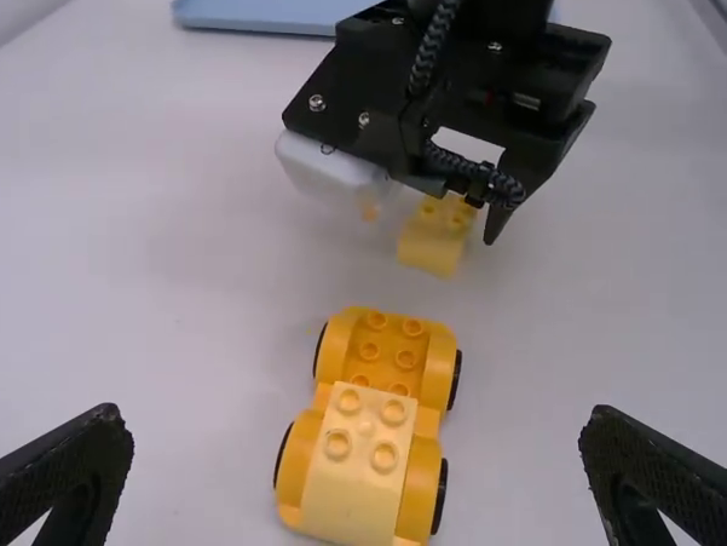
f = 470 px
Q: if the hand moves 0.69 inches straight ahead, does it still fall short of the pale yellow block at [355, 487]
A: yes
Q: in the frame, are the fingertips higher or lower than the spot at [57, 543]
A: higher
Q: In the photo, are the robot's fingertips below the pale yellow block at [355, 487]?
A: no
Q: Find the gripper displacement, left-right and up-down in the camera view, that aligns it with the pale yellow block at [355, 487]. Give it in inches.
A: 0.0 inches right / 2.4 inches down
